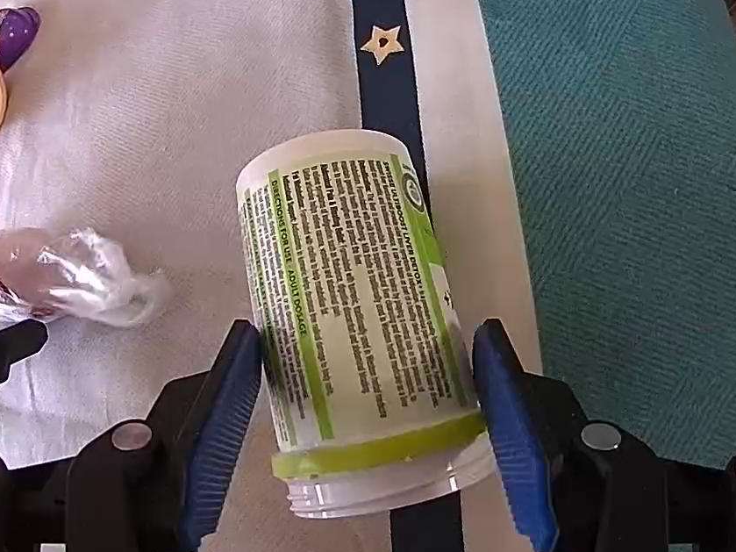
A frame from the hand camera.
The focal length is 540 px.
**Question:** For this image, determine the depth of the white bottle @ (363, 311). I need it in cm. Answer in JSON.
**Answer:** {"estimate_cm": 11.1}

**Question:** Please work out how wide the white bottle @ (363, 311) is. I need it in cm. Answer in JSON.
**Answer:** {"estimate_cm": 4.4}

